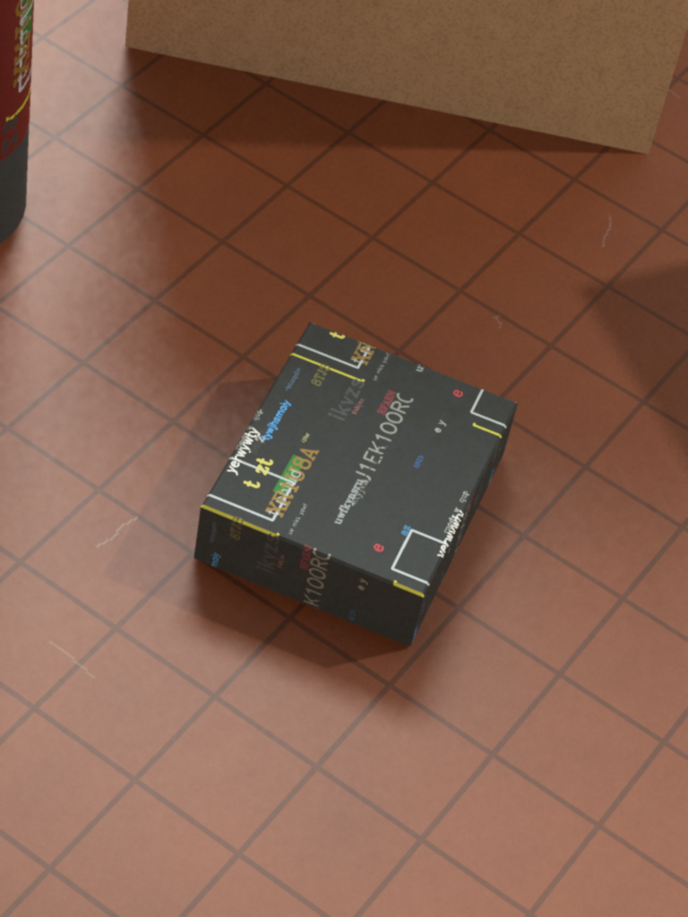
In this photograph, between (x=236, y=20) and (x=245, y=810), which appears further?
(x=236, y=20)

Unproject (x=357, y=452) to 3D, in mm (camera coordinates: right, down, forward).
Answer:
(4, -2, 751)

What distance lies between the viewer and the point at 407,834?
0.698 metres

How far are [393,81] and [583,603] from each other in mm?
234

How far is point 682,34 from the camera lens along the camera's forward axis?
852 millimetres

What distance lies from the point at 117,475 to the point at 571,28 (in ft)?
0.785

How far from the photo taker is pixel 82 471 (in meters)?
0.767

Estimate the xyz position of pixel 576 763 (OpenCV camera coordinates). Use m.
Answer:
(0.070, 0.092, 0.721)

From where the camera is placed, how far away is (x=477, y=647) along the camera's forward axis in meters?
0.743

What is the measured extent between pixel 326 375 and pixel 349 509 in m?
0.054

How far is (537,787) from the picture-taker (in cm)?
71.3

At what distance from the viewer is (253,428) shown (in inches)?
29.58

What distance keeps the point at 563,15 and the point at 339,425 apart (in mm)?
194

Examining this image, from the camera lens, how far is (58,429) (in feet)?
2.548

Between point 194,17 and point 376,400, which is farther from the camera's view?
point 194,17

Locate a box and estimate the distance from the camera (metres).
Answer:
[355, 483], 0.743 metres

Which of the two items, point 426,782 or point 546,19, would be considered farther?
point 546,19

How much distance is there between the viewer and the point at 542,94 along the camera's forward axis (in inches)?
34.77
